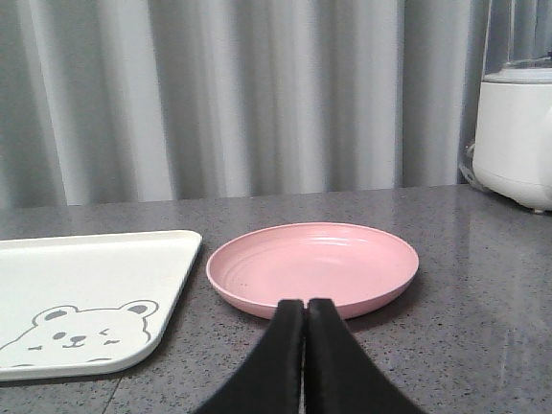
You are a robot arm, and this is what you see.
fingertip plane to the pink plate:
0.327 metres
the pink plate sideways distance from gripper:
right: 0.054 metres
